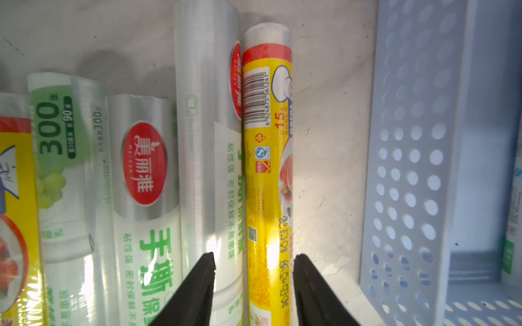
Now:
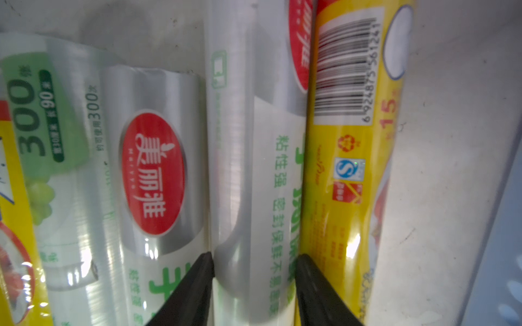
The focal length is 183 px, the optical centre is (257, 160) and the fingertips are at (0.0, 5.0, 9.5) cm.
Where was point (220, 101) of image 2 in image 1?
[192, 123]
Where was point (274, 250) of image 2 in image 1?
[229, 213]
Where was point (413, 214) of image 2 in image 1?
[322, 188]
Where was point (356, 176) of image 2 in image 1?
[266, 156]
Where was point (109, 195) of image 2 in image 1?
[105, 185]
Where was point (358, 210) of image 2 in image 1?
[270, 177]
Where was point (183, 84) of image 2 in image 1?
[163, 105]
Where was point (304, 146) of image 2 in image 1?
[242, 148]
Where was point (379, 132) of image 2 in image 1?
[276, 130]
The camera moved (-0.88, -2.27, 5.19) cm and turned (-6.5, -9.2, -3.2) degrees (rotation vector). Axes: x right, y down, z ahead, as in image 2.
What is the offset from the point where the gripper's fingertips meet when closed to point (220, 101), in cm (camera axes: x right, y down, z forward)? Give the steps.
In image 1: (192, 123)
Lens distortion: small
Corrected for the turn = (192, 123) rotated by (6.5, 9.2, 3.2) degrees = (225, 100)
Shift in x = 225 - 220 = 5 px, too small to triangulate
Estimated depth ≈ 7.5 cm
Right of the camera = (x - centre x) · depth / focal length = (220 - 257) · 7.5 / 183 = -1.5 cm
Down from the camera = (y - centre y) · depth / focal length = (101 - 160) · 7.5 / 183 = -2.4 cm
From the fingertips = (right, down, depth) - fingertips = (-1.5, -2.4, 7.5) - (0.0, 5.0, 9.5) = (-1.5, -7.4, -2.0) cm
Between the fingers? no
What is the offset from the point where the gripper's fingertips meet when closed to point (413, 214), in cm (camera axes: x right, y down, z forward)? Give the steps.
In image 1: (322, 188)
Lens distortion: small
Corrected for the turn = (322, 188) rotated by (6.5, 9.2, 3.2) degrees = (355, 173)
Shift in x = 355 - 413 = -58 px
Pixels from centre = 355 - 257 = 98 px
Depth = (focal length · move right - pixels from centre · move ahead) / shift = (183 · (-0.88) - 98 · 5.19) / (-58) = (-161.04 - 508.62) / (-58) = -669.66 / (-58) = 11.5 cm
Right of the camera ≈ 9.8 cm
Down from the camera ≈ 3.2 cm
From the fingertips = (right, down, depth) - fingertips = (9.8, 3.2, 11.5) - (0.0, 5.0, 9.5) = (9.8, -1.8, 2.0) cm
Between the fingers? no
